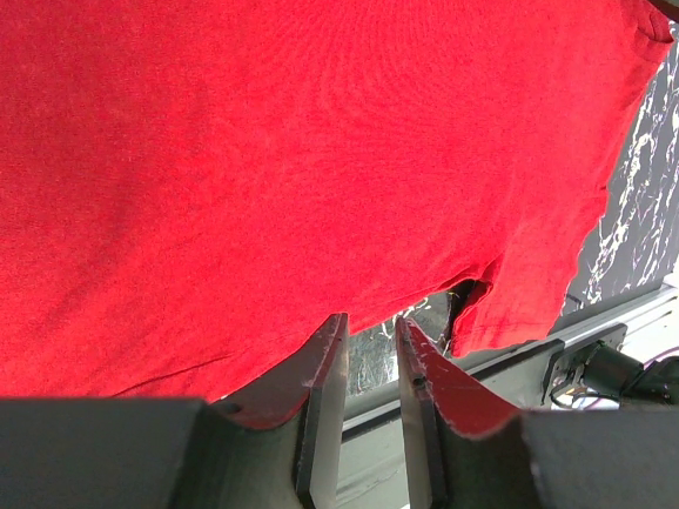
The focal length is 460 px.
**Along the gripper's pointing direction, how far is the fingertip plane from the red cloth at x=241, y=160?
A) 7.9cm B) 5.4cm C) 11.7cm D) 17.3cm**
C

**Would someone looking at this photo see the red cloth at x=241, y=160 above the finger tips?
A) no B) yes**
B

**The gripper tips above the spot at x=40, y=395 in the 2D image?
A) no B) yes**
B

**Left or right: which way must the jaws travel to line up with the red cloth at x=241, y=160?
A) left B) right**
A

